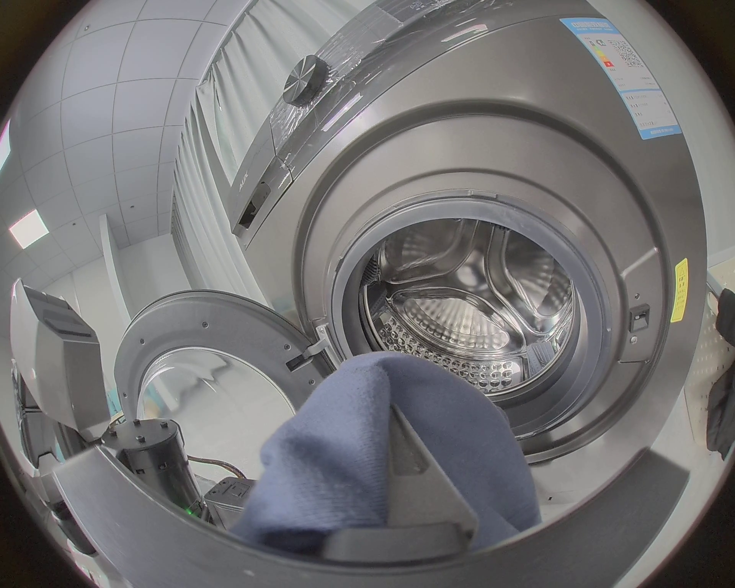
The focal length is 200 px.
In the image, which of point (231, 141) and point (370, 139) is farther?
point (231, 141)

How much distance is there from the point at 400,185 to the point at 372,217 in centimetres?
4.2

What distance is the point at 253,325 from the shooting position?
26.6cm

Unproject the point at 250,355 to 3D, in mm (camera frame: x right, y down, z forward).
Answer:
(-176, 94, 265)

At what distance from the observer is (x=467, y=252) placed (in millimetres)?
415

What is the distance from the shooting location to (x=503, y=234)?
1.170 feet

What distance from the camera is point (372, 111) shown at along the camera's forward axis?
0.442 feet

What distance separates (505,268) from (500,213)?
12.41 inches

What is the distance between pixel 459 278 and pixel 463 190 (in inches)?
13.80

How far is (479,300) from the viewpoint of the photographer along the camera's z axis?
0.437 metres

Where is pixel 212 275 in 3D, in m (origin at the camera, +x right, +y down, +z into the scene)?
(-1.408, -0.165, 1.520)

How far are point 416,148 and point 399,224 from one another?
2.72 inches

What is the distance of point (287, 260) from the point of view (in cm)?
28.4

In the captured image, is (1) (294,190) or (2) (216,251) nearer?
(1) (294,190)

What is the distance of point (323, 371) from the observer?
30.5 centimetres

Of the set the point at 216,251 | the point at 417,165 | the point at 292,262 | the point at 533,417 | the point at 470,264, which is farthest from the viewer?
the point at 216,251

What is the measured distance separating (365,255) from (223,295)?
0.758 ft

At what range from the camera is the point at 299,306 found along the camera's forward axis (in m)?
0.320

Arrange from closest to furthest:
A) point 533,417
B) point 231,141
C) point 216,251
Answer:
point 533,417 → point 231,141 → point 216,251

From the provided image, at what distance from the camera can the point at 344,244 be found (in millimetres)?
225

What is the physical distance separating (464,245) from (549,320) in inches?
10.54

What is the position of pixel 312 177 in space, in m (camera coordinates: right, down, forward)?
(-0.061, -0.129, 0.197)

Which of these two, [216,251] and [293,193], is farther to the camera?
[216,251]
